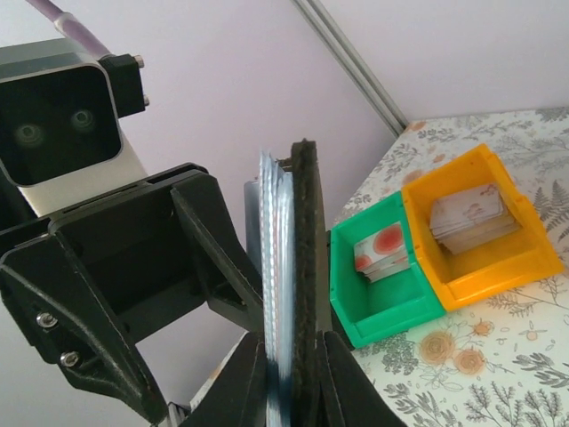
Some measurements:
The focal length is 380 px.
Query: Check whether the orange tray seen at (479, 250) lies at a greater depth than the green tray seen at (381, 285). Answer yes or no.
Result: no
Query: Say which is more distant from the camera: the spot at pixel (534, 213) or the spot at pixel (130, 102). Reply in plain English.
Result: Looks like the spot at pixel (534, 213).
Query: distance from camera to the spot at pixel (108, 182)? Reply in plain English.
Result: The camera is 6.6 inches from the spot at pixel (108, 182).
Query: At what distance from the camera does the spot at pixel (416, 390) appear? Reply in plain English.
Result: It's about 16.0 inches away.
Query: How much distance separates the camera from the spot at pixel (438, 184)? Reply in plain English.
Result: 20.0 inches from the camera.
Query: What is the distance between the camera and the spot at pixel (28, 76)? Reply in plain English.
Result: That's 4.9 inches.
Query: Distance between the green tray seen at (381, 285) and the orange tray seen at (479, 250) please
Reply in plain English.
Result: My estimate is 5.5 inches.
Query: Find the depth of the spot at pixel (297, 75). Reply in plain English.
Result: The camera is 28.6 inches from the spot at pixel (297, 75).
